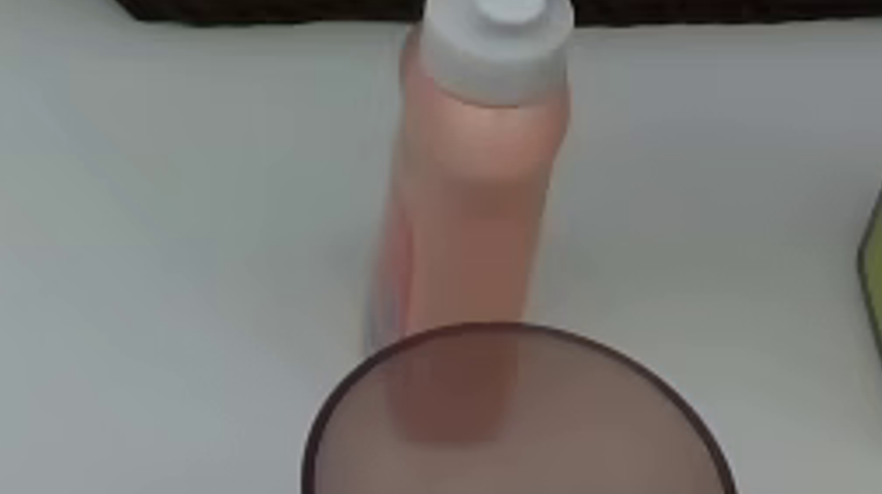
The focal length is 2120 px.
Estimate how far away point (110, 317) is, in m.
0.499
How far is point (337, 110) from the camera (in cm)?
54.8
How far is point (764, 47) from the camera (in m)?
0.570
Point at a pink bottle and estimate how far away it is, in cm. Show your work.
Position in the image: (488, 54)
Endpoints: (398, 149), (551, 169)
Span in the image = sqrt((551 - 398)^2 + (169 - 149)^2) = 154 px
Physical span: about 3.0 cm
Distance = focal length * physical span / span in the image = 2120 * 3.0 / 154 = 41.3 cm
